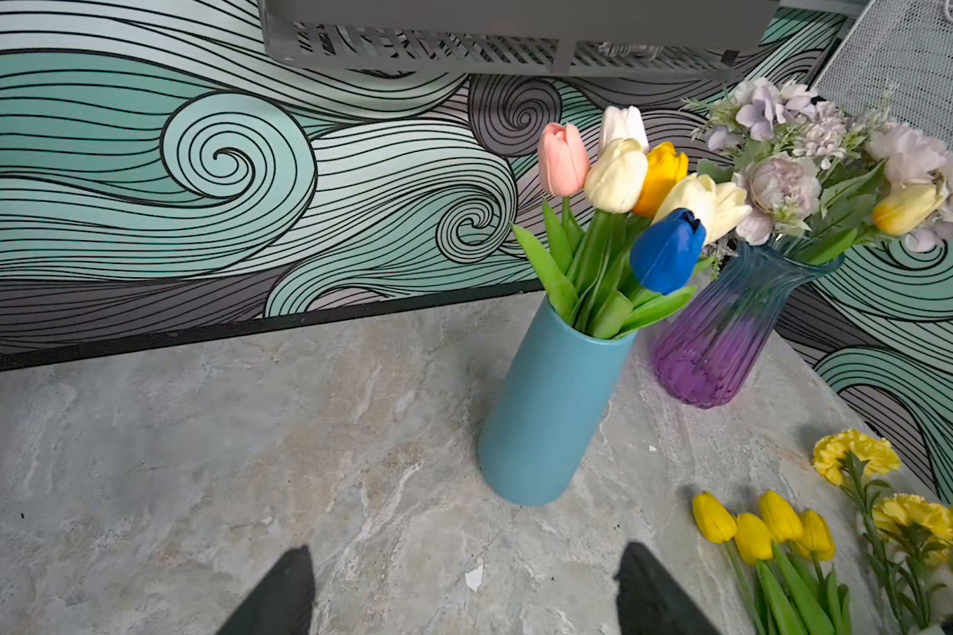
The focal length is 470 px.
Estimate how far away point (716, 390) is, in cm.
55.9
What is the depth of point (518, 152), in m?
0.589
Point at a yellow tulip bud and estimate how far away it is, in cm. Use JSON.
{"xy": [713, 518], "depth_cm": 46.3}
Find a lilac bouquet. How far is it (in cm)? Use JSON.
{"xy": [844, 180], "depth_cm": 43.5}
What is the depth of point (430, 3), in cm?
28.8
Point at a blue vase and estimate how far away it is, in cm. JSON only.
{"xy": [564, 372], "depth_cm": 34.3}
